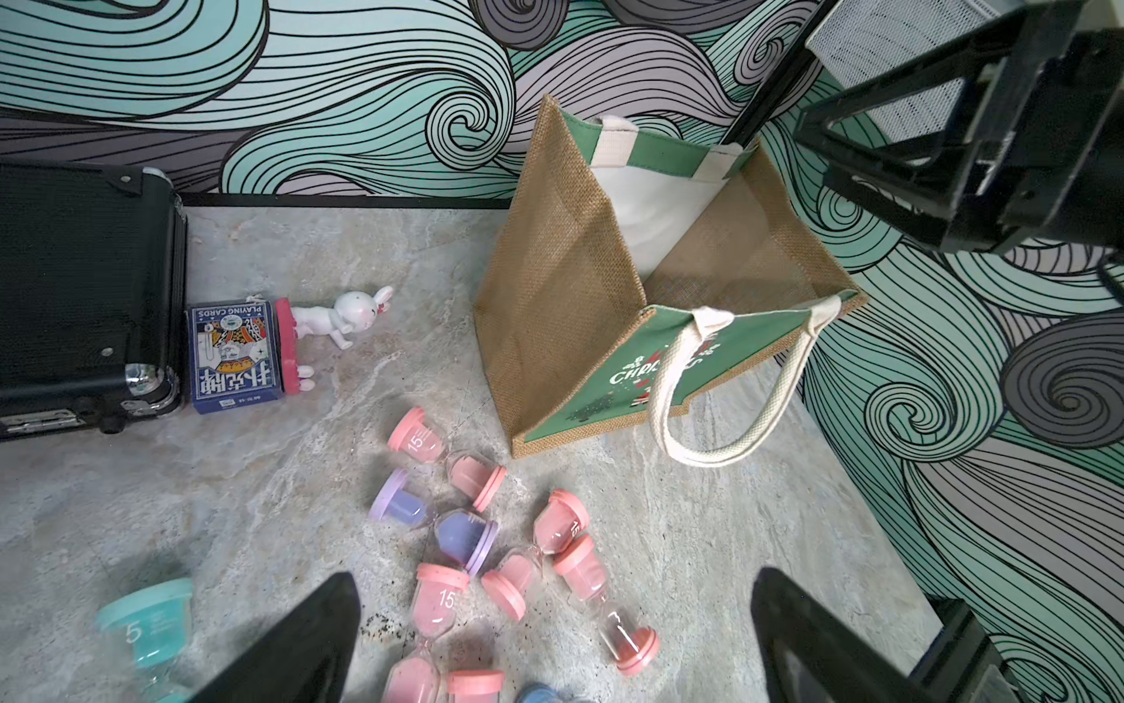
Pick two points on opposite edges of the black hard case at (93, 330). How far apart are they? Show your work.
Physical size ≈ 20.5 cm
Edges: (93, 164), (93, 426)
Apparent size = 426 − 164 = 262 px
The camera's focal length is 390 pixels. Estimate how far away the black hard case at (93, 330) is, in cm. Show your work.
Depth = focal length × physical size ÷ apparent size = 390 × 20.5 ÷ 262 = 30.5 cm
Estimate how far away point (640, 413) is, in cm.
48.5
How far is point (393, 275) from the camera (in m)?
0.456
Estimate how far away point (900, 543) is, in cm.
60.7
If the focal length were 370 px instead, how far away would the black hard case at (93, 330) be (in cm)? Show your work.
Depth = focal length × physical size ÷ apparent size = 370 × 20.5 ÷ 262 = 29.0 cm
